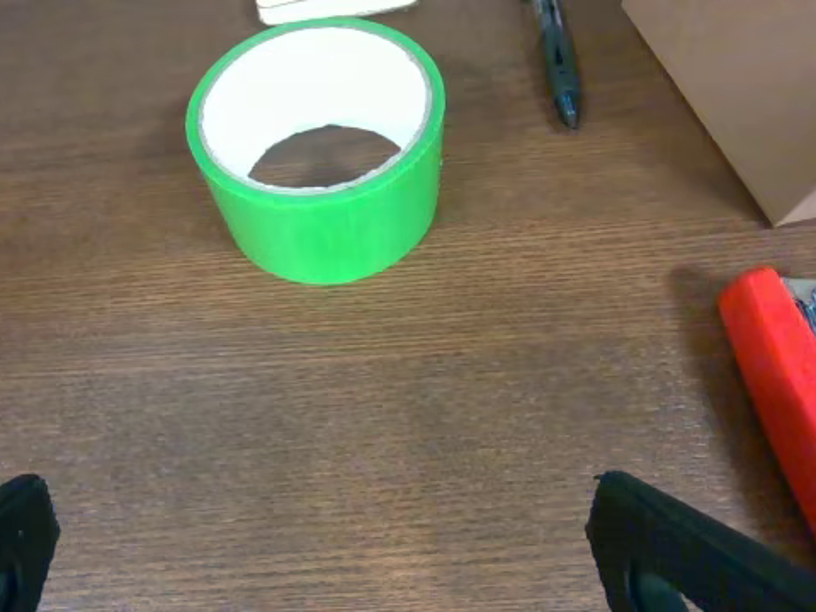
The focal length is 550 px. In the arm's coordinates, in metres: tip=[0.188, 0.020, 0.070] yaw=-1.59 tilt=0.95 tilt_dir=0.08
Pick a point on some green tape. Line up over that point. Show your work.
Green tape: pixel (318, 73)
Spot straight below the gripper: (360, 543)
Gap right in the image ≈ -0.012 m
Gap up in the image ≈ 0.173 m
Image right, in the arm's axes = (cos(yaw), sin(yaw)) = (cos(-1.59), sin(-1.59)) = (-0.019, -1.000)
Image up, in the arm's axes = (-sin(yaw), cos(yaw)) = (1.000, -0.019)
Move = gap right · image right + gap up · image up = -0.012 · (-0.019, -1.000) + 0.173 · (1.000, -0.019) = (0.173, 0.009) m
New position = tip + move = (0.188, 0.020) + (0.173, 0.009) = (0.361, 0.029) m
Distance to move = √(0.173² + 0.009²) = 0.173 m
Lined up before the move (within 0.02 m)? 0.173 ≥ 0.02, so no
